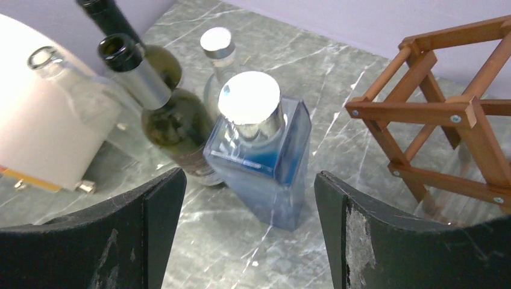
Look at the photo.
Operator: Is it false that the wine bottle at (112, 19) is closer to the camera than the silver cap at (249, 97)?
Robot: yes
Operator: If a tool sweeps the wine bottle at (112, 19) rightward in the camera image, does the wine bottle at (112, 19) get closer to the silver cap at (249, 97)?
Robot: yes
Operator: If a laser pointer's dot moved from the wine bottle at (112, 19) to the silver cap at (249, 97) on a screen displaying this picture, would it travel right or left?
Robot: right
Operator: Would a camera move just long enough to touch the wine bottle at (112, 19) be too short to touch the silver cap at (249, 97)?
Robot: no
